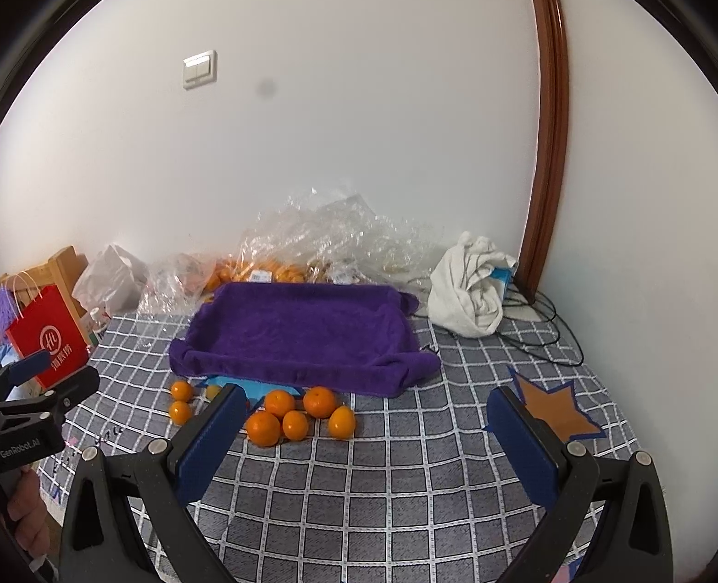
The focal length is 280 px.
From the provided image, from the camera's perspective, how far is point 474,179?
572 mm

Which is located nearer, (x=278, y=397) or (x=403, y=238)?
(x=278, y=397)

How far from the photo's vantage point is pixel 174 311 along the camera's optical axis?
1.598ft

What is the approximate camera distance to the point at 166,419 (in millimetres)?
297

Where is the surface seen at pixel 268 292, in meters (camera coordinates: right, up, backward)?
(-0.175, 0.000, -0.529)

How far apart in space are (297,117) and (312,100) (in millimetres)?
48

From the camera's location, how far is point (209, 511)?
20.2 centimetres

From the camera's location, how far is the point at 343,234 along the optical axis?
594 mm

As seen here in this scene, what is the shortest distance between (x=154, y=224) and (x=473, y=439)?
85.5 cm

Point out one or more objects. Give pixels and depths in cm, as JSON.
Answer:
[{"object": "purple towel-lined tray", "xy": [287, 365], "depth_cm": 35.6}]

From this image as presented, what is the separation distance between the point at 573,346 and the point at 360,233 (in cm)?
51.7

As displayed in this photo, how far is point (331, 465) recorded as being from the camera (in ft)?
0.879

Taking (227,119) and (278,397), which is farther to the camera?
(227,119)

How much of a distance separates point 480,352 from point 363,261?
293 mm

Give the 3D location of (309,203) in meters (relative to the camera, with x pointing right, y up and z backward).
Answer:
(-0.109, 0.193, -0.596)

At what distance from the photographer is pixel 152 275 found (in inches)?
20.05

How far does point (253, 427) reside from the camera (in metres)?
0.275

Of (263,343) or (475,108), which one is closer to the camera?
(263,343)
